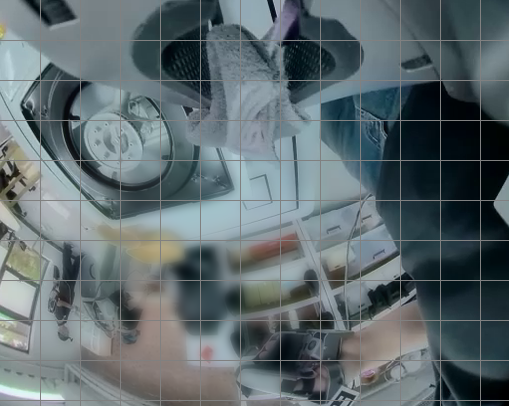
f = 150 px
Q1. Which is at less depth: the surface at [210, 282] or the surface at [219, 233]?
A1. the surface at [219, 233]

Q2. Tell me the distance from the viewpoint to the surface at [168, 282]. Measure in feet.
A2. 6.3 ft

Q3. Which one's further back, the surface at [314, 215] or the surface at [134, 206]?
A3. the surface at [314, 215]

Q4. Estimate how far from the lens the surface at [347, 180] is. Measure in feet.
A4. 5.5 ft

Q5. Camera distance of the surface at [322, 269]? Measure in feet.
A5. 5.1 ft

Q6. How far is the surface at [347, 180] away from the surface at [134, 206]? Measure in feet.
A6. 6.6 ft

